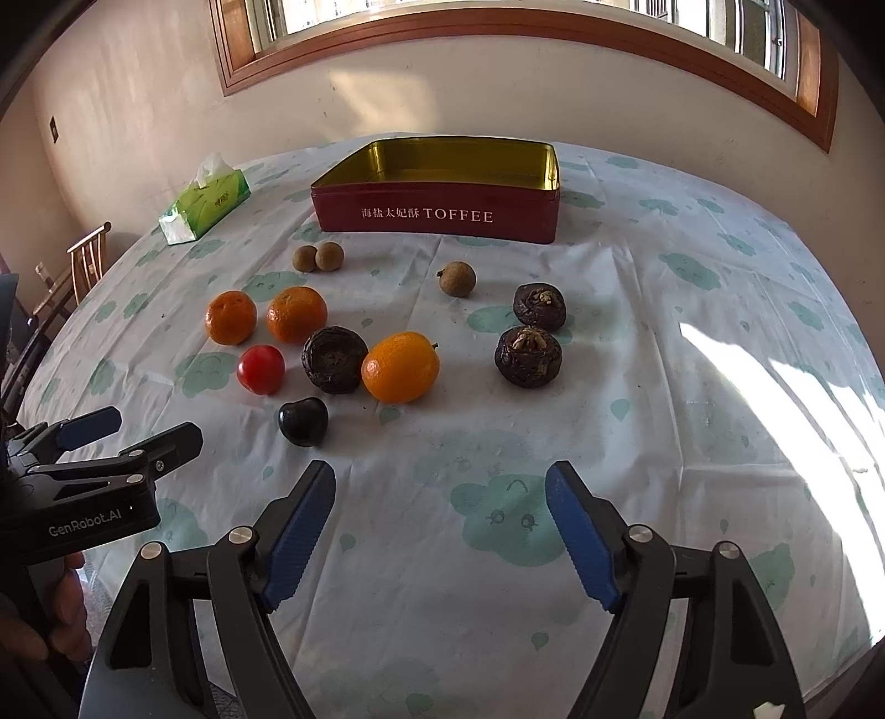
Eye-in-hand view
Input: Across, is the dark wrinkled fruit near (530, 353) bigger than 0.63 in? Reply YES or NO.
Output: YES
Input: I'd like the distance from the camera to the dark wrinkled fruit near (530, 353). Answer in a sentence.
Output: Measured from the camera, the dark wrinkled fruit near (530, 353) is 17.4 cm away.
